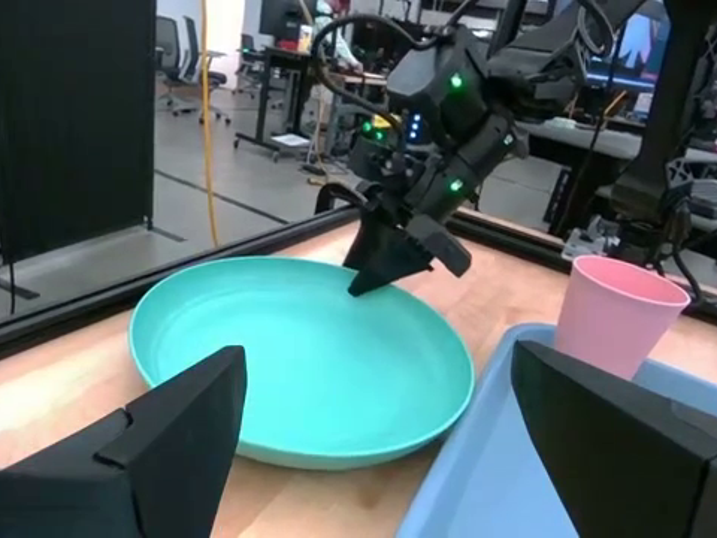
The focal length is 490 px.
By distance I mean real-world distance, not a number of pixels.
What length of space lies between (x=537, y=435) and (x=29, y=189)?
7.815ft

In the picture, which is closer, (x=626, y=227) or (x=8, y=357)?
(x=8, y=357)

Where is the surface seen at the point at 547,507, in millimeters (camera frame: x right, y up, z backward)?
(116, -147, -302)

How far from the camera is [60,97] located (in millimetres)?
1963

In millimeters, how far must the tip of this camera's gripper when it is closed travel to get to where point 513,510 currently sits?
240

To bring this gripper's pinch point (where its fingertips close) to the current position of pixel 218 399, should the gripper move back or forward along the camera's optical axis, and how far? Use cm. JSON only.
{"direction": "back", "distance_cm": 2.4}

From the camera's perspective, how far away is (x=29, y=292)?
1.888 meters

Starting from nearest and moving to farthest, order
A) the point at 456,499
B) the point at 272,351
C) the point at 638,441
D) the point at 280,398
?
1. the point at 638,441
2. the point at 456,499
3. the point at 280,398
4. the point at 272,351

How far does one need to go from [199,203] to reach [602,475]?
10.990 feet

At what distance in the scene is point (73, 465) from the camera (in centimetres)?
5.6

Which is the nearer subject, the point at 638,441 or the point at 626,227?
the point at 638,441

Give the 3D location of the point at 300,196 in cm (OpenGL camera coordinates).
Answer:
(-45.5, 56.4, -376.2)

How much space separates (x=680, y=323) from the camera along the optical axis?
62.0cm

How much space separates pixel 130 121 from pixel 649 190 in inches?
93.07

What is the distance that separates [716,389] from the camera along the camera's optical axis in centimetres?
43.5

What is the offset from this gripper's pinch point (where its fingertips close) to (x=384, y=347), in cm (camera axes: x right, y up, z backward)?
(1.7, -4.5, -29.5)

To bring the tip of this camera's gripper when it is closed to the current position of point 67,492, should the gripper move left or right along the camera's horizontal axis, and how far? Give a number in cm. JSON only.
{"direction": "left", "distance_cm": 3.2}

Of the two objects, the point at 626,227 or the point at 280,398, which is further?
the point at 626,227

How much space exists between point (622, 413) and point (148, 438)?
2.68 inches

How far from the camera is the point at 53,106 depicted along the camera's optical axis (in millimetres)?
1947

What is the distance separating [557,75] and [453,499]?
13.48 inches

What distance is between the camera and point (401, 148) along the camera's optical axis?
0.410m

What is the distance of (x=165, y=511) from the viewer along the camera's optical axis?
66 millimetres

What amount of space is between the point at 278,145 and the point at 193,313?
14.958 ft

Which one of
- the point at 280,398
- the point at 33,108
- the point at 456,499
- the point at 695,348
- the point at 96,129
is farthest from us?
the point at 96,129

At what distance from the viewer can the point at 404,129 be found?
1.344ft

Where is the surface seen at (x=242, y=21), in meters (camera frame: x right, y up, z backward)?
(-1.128, 2.397, -4.630)
